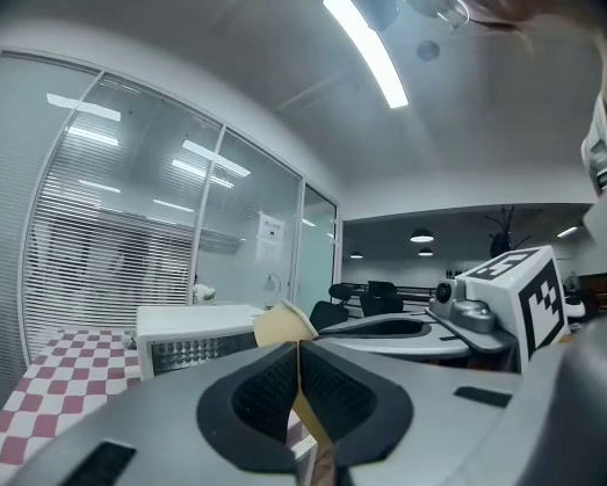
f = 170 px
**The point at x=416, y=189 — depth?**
approximately 223 cm

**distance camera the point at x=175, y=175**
approximately 98 cm

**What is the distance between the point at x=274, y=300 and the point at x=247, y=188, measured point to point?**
approximately 108 cm

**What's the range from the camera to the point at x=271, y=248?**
approximately 163 cm

